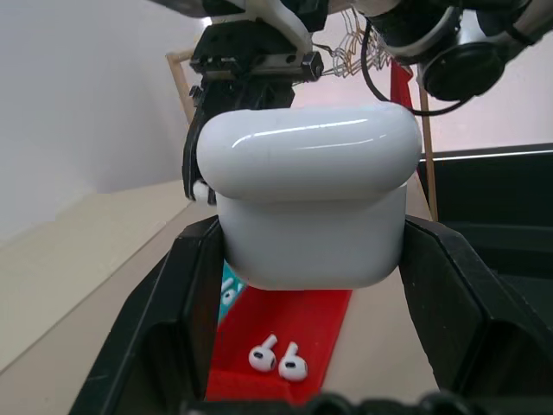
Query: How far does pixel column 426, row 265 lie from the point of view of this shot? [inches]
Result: About 3.1 inches from the camera.
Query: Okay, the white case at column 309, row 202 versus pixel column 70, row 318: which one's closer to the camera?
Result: Should be the white case at column 309, row 202.
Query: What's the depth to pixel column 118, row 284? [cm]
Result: Somewhere near 41.0 centimetres.
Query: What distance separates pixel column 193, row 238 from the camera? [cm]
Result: It's about 8.1 centimetres away.
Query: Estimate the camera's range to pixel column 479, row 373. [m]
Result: It's 0.064 metres away.
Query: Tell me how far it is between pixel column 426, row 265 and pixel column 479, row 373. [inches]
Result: I get 0.9 inches.
